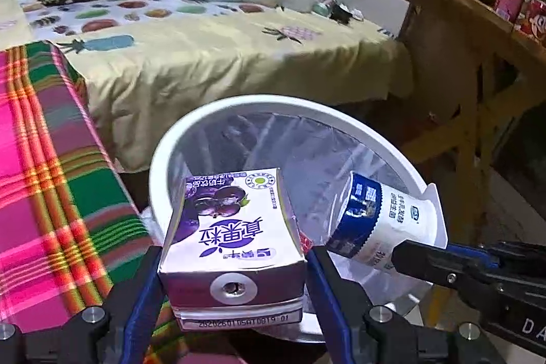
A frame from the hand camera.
width of the purple drink carton? Answer in a sentence. That'd be about 49 mm.
Which object, the yellow sheet at <163, 68> or the pink-and-green plaid cloth, has more distance to the camera? Answer in a sentence. The yellow sheet is deeper.
How far away from the viewer does the purple drink carton sit? Tell me briefly. 101 mm.
